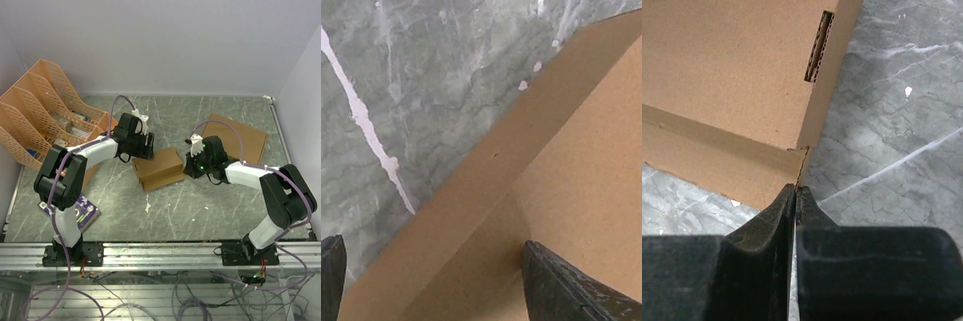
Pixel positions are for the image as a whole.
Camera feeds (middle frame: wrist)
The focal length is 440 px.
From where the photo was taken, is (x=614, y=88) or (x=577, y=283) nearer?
(x=577, y=283)

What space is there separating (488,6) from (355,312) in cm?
13.5

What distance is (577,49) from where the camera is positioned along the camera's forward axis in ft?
0.617

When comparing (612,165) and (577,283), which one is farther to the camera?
(612,165)

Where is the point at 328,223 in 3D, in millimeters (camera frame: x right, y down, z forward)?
(-63, 26, 174)

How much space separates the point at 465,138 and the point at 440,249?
6.0 cm

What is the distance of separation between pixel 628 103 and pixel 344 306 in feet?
0.430

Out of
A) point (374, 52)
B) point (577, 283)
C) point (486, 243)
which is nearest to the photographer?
point (577, 283)

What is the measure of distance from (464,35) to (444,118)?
0.035 m

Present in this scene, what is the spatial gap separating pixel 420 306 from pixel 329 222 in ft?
0.199

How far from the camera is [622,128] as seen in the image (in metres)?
0.158

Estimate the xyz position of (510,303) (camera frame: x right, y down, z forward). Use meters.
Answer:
(0.010, 0.049, 0.148)

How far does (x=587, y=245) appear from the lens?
0.158 metres

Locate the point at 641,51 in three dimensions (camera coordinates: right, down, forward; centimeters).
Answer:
(5.4, -3.7, 15.7)

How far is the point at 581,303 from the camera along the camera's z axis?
9.4 centimetres

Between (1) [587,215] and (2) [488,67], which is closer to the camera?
(1) [587,215]

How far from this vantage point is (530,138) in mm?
161

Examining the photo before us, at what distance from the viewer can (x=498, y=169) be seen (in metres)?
0.161

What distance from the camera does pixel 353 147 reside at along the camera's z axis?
175mm

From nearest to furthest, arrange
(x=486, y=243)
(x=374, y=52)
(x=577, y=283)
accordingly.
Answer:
(x=577, y=283) → (x=486, y=243) → (x=374, y=52)

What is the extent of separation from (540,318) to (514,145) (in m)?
0.066

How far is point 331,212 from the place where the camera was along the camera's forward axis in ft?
0.570

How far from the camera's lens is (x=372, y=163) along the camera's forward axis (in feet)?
0.584
